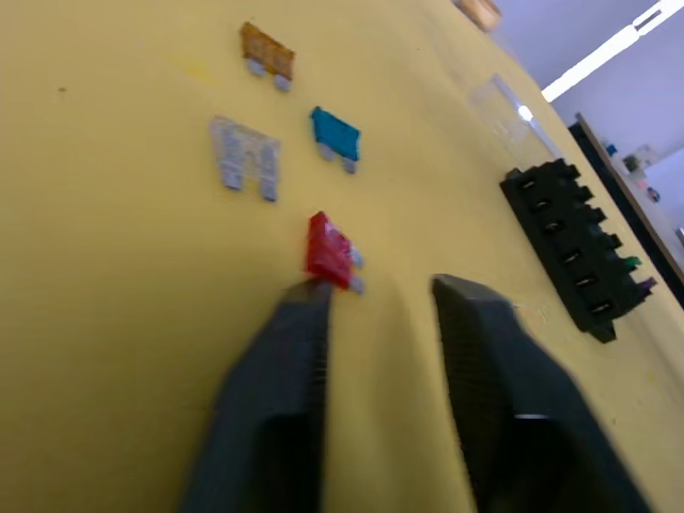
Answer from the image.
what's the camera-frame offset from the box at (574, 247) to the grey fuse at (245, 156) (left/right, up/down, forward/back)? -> Left by 15.6cm, then up by 2.4cm, then back by 11.7cm
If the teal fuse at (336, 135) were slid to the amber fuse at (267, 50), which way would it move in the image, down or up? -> Up
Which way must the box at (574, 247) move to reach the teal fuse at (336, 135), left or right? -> Left
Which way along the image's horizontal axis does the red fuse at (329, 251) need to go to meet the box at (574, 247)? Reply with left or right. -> Right
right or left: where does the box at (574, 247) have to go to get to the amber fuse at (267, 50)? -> Left
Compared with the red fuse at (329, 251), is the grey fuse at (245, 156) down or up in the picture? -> Up
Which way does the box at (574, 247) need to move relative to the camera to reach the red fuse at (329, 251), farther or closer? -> Closer
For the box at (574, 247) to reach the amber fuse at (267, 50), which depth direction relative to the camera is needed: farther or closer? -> Closer
